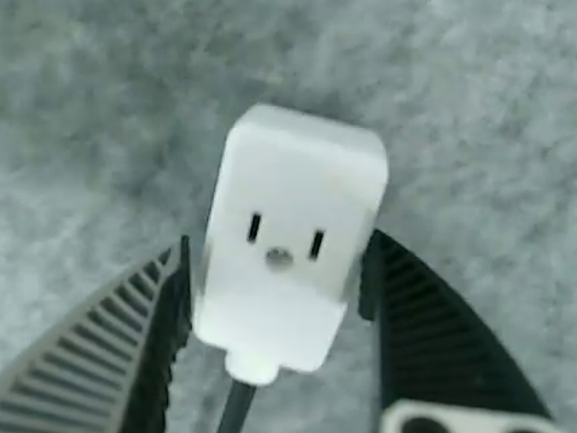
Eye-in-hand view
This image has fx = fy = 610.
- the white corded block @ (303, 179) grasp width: 0.03 m.
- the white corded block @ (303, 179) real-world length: 0.06 m.
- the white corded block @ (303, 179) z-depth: 0.11 m.
